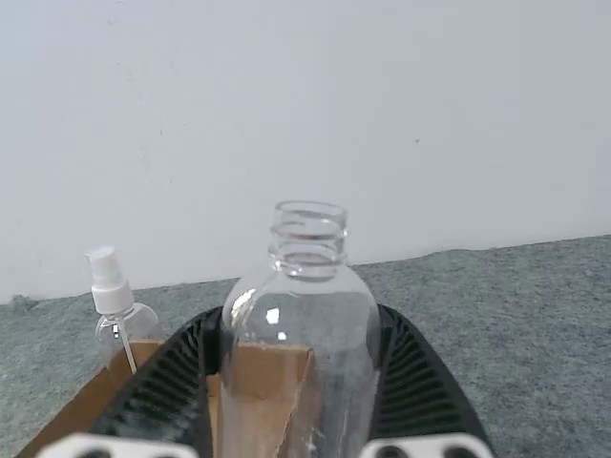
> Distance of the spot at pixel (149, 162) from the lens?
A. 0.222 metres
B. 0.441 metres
B. 0.441 metres
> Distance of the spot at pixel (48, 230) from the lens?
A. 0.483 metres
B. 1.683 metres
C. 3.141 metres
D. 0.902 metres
A. 0.483 metres
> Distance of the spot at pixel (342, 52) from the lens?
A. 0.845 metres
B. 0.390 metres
B. 0.390 metres
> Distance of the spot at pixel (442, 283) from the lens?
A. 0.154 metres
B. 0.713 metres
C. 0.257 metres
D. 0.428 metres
D. 0.428 metres
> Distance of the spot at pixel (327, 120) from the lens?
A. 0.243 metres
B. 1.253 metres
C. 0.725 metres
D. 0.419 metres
D. 0.419 metres
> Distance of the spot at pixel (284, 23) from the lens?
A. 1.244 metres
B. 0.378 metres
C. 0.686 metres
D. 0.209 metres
B. 0.378 metres
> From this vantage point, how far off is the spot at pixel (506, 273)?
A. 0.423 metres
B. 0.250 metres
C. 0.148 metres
A. 0.423 metres
